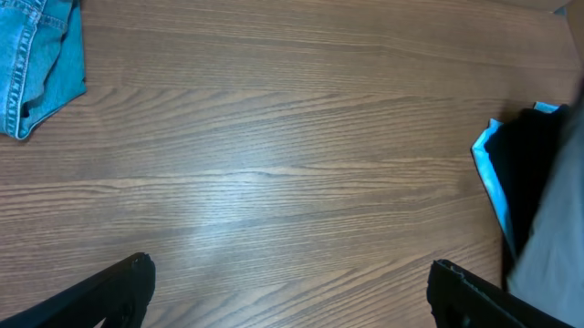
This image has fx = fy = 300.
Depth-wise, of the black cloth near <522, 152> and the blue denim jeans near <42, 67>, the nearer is the blue denim jeans.
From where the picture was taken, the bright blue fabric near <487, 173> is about 57.8 cm away.
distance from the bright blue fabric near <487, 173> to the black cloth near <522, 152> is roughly 11.4 cm
